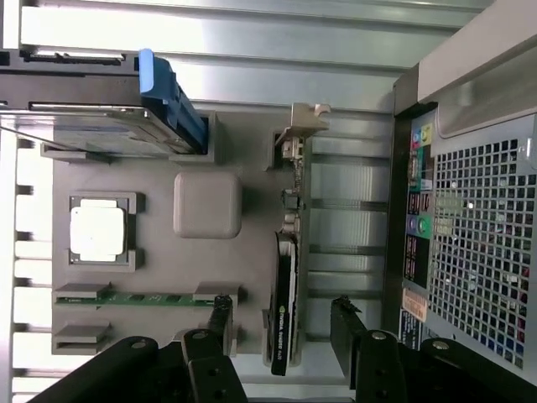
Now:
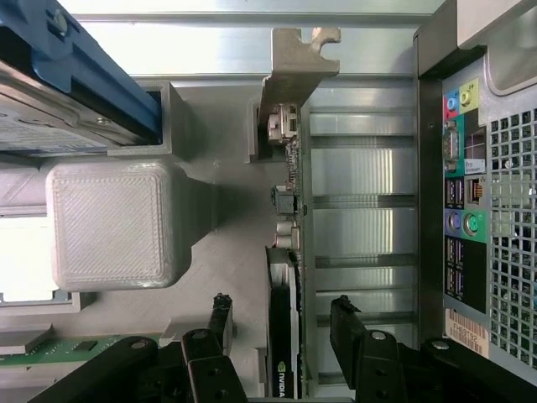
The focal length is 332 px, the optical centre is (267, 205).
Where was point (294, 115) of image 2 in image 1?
[301, 144]
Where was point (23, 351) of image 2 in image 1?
[94, 296]
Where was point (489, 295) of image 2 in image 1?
[430, 276]
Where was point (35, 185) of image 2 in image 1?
[106, 177]
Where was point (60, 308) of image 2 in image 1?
[120, 268]
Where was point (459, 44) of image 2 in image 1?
[418, 100]
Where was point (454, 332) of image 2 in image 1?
[407, 305]
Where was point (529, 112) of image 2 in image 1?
[456, 152]
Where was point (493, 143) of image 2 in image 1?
[437, 170]
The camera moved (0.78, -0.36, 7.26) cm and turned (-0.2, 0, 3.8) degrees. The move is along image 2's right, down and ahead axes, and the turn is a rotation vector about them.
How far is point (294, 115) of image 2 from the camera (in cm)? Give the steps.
Match in image 1: (301, 144)
Lens distortion: small
Corrected for the turn = (301, 144) rotated by (0.2, 0, -3.8) degrees = (297, 141)
Disparity in y = 141 - 115 = 26 px
Pixels from centre = 141 - 205 = -64 px
Depth = (focal length * move down - pixels from centre * move ahead) / disparity = (332 * (-0.36) - (-64) * 7.26) / 26 = (-119.52 - (-464.64)) / 26 = 345.12 / 26 = 13.3 cm
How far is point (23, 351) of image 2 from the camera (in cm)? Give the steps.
Match in image 1: (94, 296)
Lens distortion: small
Corrected for the turn = (94, 296) rotated by (0.2, 0, -3.8) degrees = (101, 306)
Disparity in x = 101 - 23 = 78 px
Pixels from centre = 101 - 267 = -166 px
Depth = (focal length * move right - pixels from centre * move ahead) / disparity = (332 * 0.78 - (-166) * 7.26) / 78 = (258.96 - (-1205.16)) / 78 = 1464.12 / 78 = 18.8 cm
